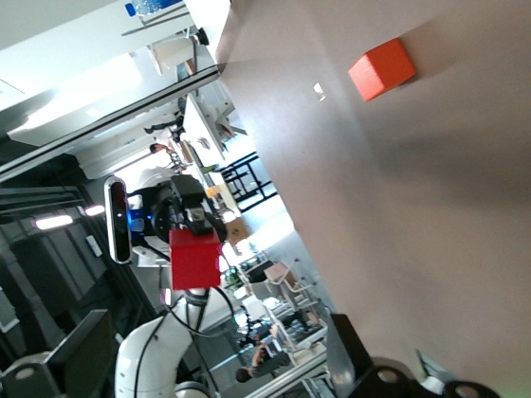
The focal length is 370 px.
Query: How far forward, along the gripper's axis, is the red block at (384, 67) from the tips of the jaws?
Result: 28.0 cm
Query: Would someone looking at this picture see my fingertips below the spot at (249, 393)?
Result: no
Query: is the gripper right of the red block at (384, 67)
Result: no
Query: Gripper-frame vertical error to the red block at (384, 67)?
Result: 16.7 cm up
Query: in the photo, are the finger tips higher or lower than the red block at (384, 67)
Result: lower
